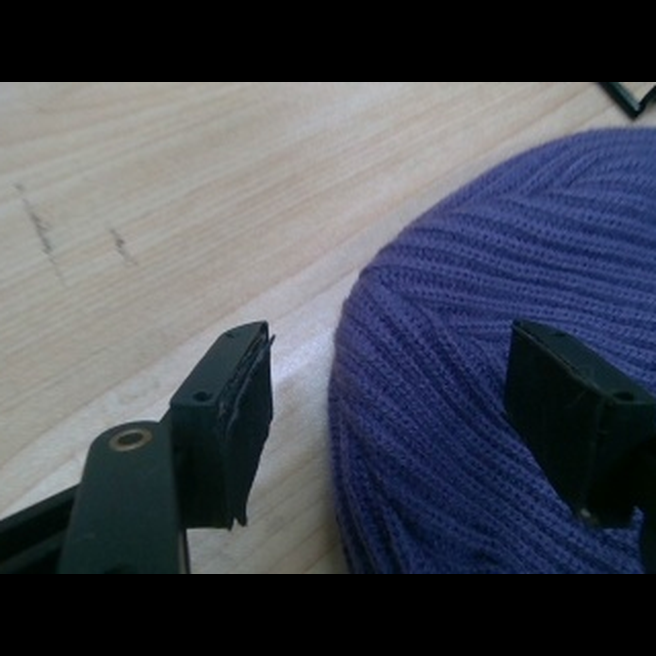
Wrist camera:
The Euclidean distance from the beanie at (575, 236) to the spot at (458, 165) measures 5.1 cm.
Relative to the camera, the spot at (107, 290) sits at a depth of 14.3 cm.
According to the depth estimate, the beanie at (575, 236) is 12.5 cm from the camera.
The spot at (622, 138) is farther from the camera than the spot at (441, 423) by 3.8 cm.
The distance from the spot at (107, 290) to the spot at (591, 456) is 13.8 cm.
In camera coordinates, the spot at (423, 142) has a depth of 15.8 cm.
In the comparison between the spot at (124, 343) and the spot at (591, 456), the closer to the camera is the spot at (591, 456).
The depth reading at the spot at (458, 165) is 15.6 cm.
